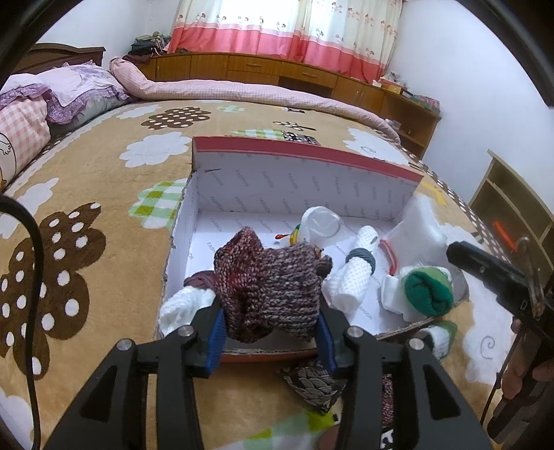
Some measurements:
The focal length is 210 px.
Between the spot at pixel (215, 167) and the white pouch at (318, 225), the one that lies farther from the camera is the spot at pixel (215, 167).
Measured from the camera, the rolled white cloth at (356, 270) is 16.9 cm away.
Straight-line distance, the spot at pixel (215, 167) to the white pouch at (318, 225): 11.4 cm.
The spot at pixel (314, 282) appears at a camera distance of 8.9 cm.
